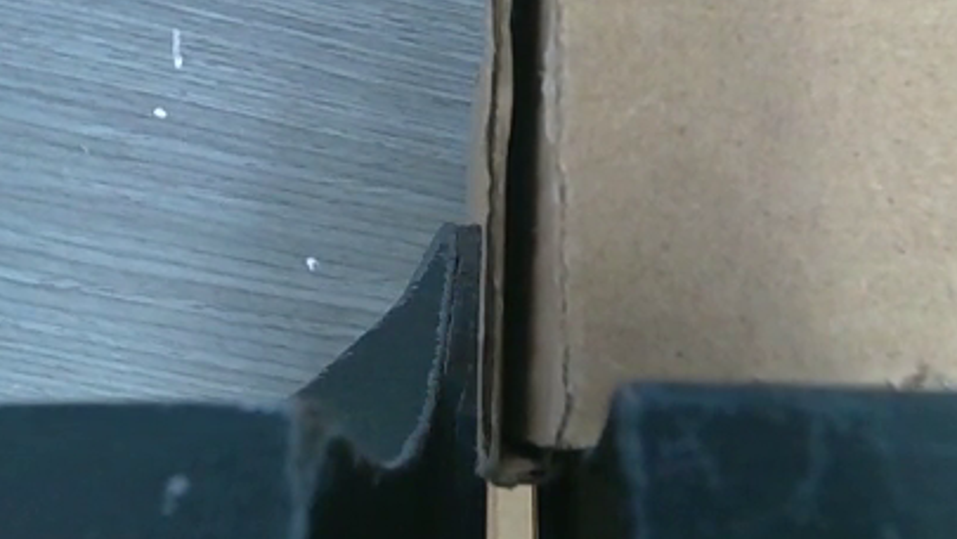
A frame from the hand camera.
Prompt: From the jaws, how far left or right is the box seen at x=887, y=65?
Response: Right: 2.8 cm.

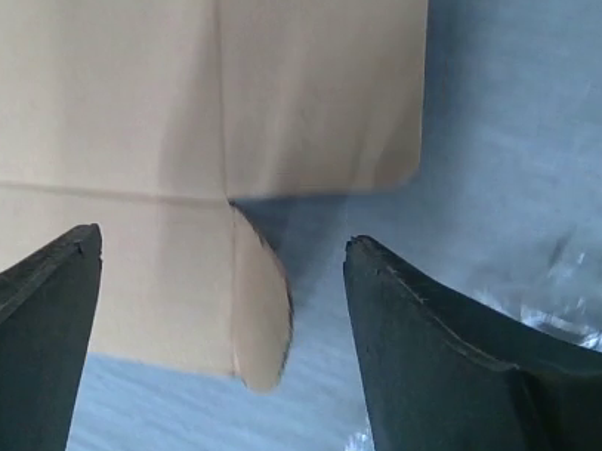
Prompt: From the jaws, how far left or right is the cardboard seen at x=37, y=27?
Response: Left: 6.0 cm.

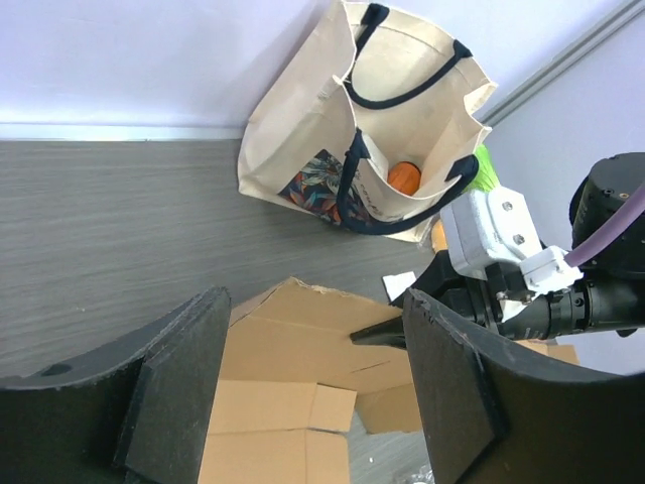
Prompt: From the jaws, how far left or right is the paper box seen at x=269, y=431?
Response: Left: 6.3 cm.

